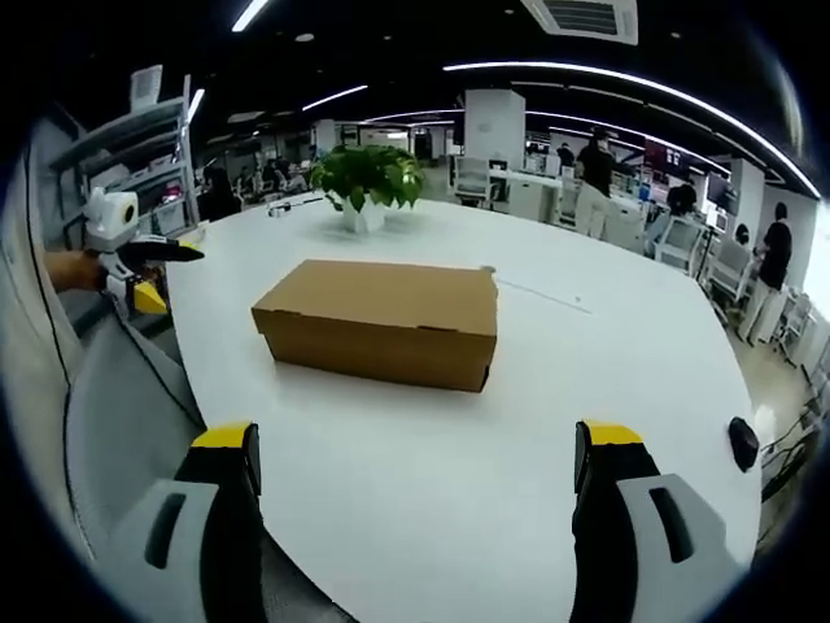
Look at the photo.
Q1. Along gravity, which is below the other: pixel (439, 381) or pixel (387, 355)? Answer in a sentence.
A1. It's pixel (439, 381).

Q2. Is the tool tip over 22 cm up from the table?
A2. no

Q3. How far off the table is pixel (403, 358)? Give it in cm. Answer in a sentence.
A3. Its height is 4.7 cm.

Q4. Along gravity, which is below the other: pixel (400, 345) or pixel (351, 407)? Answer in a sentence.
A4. It's pixel (351, 407).

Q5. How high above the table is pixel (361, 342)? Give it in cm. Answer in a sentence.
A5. It's 6.4 cm up.

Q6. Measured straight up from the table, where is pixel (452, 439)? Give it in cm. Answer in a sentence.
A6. It's 0.0 cm up.

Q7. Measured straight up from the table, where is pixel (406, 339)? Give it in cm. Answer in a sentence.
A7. It's 7.7 cm up.

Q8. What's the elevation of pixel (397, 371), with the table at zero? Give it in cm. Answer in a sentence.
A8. Its height is 2.4 cm.

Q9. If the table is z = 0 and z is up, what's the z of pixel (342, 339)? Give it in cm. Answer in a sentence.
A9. Its height is 6.5 cm.

